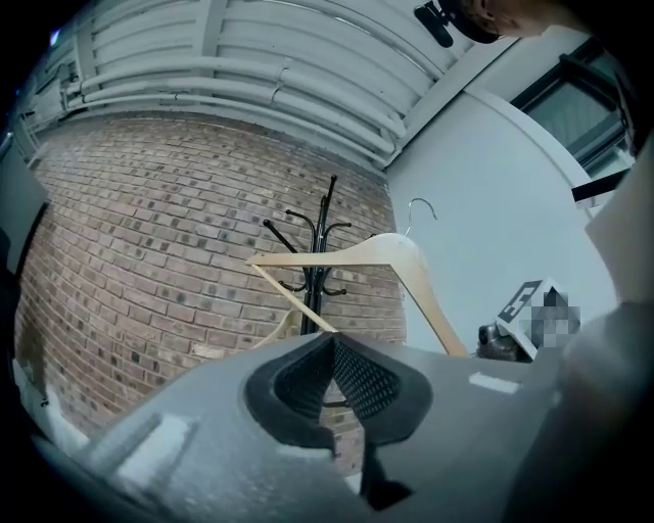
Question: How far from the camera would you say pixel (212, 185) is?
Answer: About 61.3 centimetres

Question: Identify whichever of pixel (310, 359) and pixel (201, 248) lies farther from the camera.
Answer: Pixel (201, 248)

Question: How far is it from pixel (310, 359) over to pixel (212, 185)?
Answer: About 88.1 centimetres

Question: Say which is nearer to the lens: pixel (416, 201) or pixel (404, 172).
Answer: Pixel (416, 201)

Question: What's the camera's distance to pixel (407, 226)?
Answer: About 101.7 centimetres

